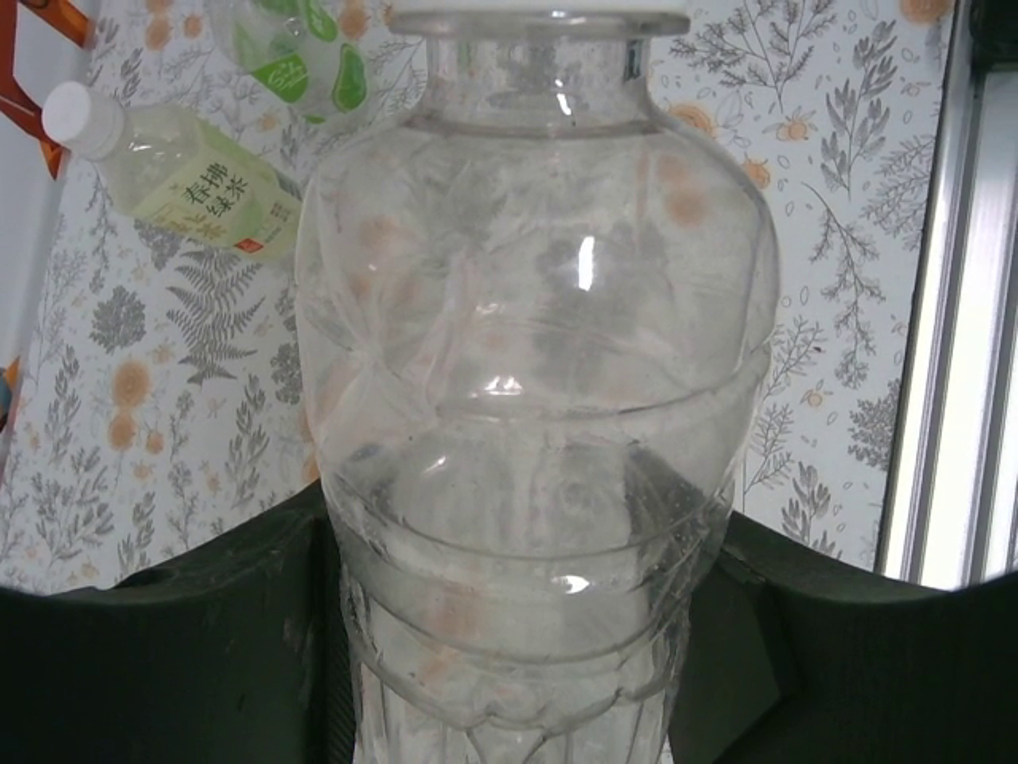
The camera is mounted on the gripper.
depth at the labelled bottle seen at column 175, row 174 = 32cm
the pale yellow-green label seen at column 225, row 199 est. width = 6cm
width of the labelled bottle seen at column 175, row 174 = 6cm
